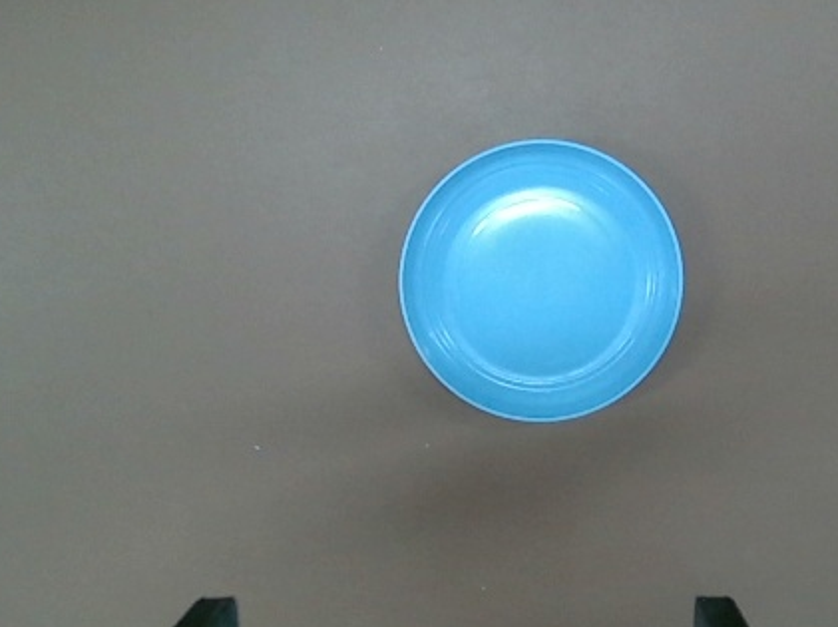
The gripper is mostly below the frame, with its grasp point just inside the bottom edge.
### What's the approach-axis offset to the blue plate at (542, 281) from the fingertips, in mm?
Something like 399 millimeters.

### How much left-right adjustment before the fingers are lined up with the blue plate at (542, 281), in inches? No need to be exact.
Looks like 1 inch to the right.

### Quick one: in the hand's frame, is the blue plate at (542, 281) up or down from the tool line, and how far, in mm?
It's 57 millimeters up.

